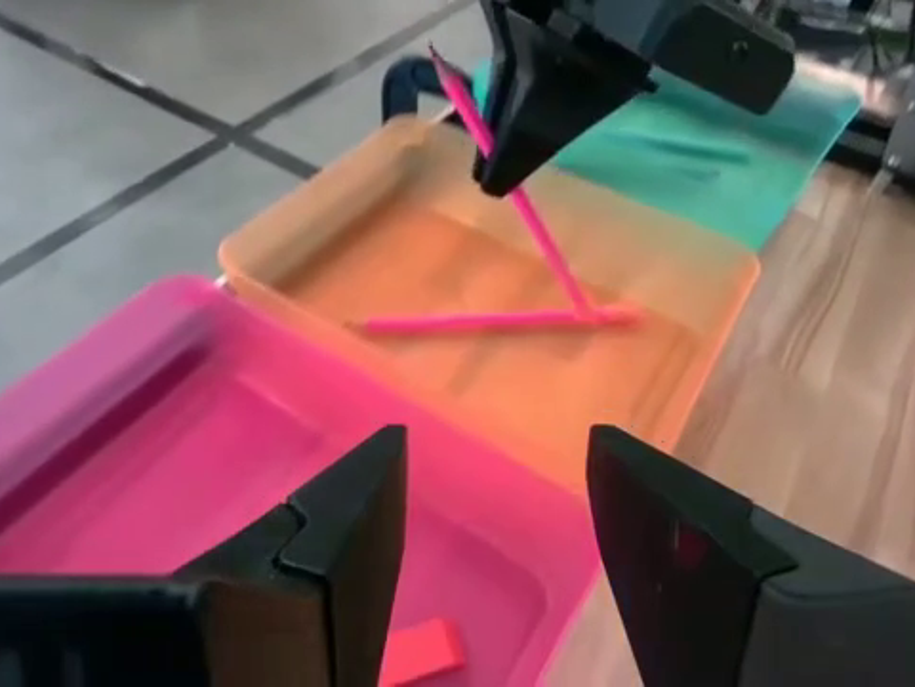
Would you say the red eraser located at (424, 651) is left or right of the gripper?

left

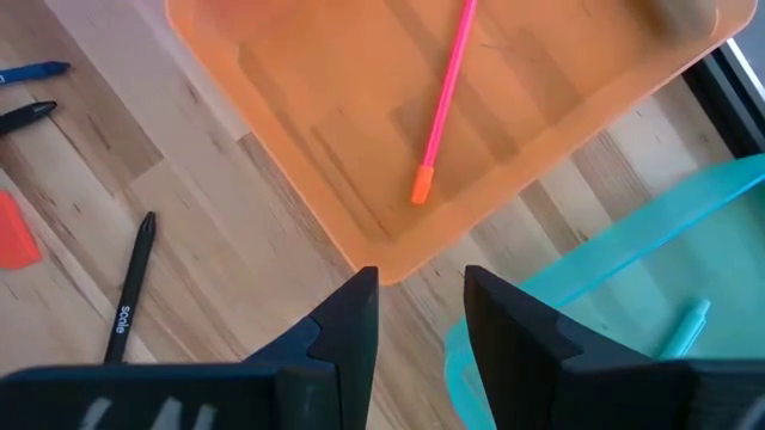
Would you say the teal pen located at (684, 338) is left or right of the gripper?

right

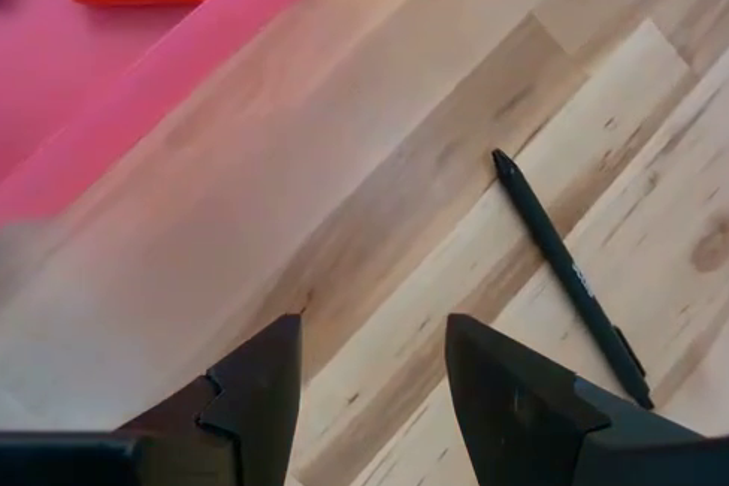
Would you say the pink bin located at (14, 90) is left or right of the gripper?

left

